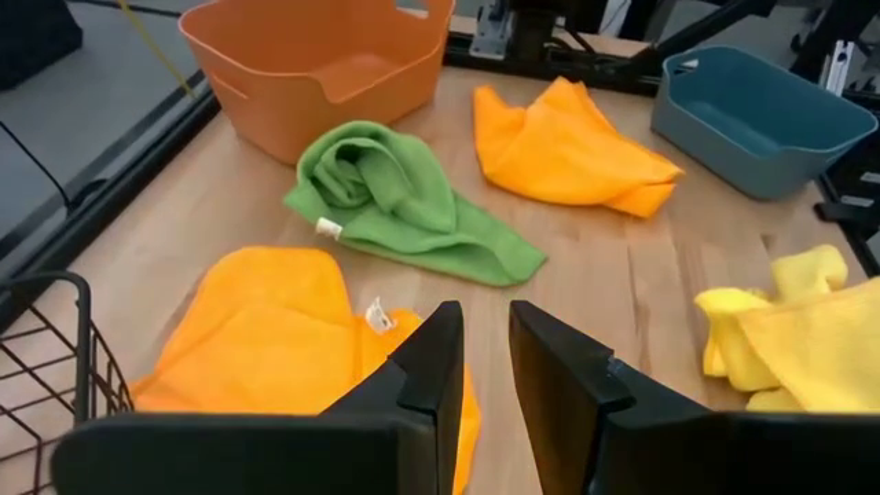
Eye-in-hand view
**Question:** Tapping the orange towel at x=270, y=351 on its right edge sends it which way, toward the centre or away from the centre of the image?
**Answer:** away from the centre

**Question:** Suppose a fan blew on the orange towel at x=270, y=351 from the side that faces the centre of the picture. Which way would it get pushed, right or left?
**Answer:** left

